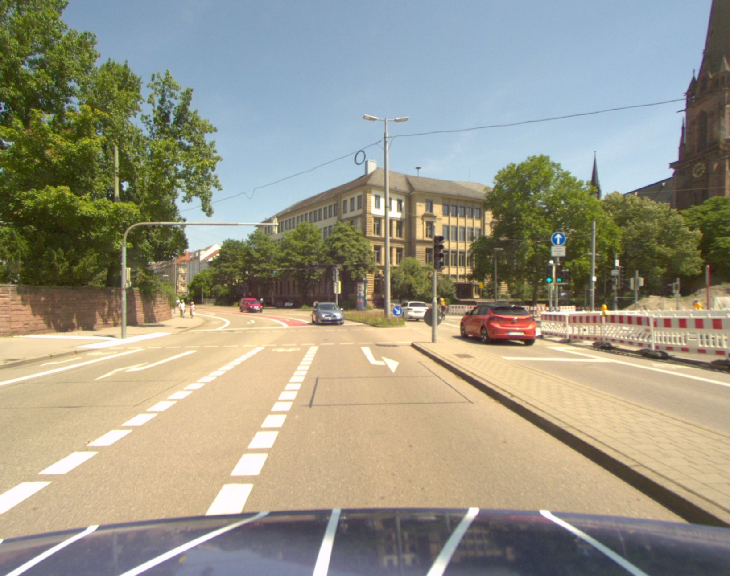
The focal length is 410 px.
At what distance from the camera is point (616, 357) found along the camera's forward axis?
12324mm

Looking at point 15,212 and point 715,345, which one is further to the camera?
point 15,212

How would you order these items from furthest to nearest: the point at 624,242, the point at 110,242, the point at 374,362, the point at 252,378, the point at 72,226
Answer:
the point at 624,242
the point at 110,242
the point at 72,226
the point at 374,362
the point at 252,378

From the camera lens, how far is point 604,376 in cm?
885

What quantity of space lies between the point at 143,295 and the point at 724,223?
86.1m

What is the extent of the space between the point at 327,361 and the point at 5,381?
7.62 m

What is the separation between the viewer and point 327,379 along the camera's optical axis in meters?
8.57

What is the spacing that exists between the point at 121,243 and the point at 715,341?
87.5 feet

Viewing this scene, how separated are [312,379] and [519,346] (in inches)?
357

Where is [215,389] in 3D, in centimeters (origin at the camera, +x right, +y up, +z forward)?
(-292, -197, 758)

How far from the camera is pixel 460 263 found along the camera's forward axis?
73467 millimetres

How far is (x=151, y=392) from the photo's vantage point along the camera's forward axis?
24.1 ft

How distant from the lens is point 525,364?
1041cm

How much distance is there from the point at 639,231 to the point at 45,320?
60549 mm

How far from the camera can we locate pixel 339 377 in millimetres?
8657

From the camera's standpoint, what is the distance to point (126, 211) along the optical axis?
19.1m

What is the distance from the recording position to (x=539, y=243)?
51.5m

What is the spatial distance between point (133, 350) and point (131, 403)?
915cm

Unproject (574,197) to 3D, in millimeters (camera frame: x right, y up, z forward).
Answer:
(24527, 10605, 50434)

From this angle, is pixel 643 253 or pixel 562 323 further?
pixel 643 253

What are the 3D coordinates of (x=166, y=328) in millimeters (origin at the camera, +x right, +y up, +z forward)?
(-12188, -2460, 23936)

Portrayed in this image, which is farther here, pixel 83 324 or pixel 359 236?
pixel 359 236

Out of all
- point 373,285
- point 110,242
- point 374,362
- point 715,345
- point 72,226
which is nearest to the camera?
point 374,362
